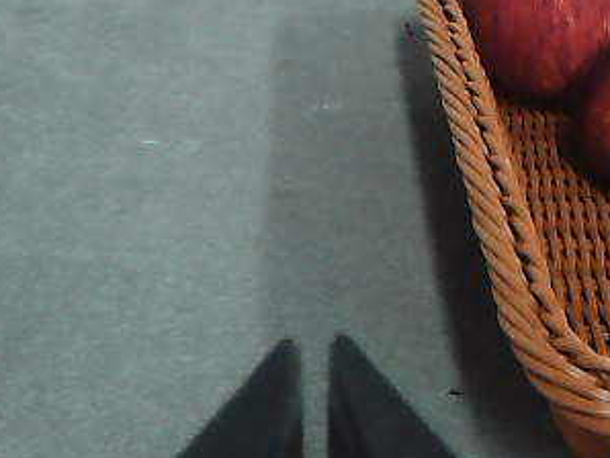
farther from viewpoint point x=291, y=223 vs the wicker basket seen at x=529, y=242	Point x=291, y=223
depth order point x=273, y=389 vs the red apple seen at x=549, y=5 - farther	The red apple seen at x=549, y=5
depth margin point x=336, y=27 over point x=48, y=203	0.132 m
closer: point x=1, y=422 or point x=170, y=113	Point x=1, y=422
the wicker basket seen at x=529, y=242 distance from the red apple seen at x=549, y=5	0.154 m
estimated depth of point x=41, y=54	0.416 m
